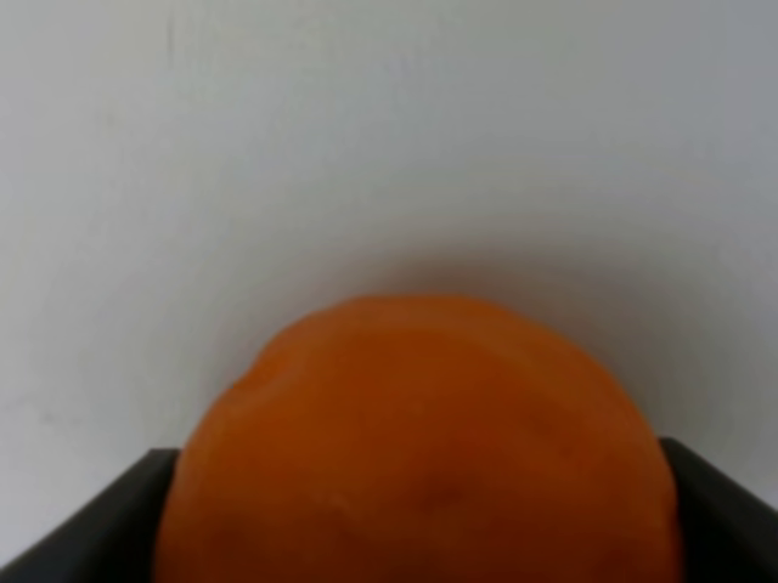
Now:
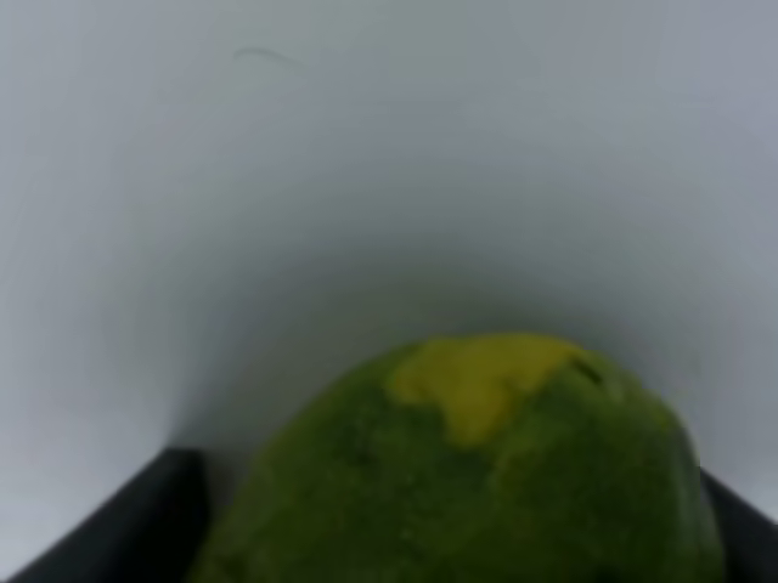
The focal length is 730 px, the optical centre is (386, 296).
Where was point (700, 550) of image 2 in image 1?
on the gripper
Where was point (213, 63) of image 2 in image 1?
out of view
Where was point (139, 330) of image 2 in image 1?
out of view
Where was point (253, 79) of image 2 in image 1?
out of view
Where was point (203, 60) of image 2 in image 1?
out of view
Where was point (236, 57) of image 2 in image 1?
out of view
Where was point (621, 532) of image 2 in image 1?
on the gripper
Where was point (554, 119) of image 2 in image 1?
out of view
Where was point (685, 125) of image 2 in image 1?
out of view
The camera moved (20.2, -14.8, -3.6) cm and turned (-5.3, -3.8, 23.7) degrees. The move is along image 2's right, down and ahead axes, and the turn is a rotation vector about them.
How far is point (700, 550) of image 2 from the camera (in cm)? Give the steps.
In image 1: it moves with the camera, so can't triangulate
Depth by eye ≈ 8.8 cm
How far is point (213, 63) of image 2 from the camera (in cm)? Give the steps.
In image 1: out of view, so can't triangulate
Depth by eye ≈ 10.5 cm
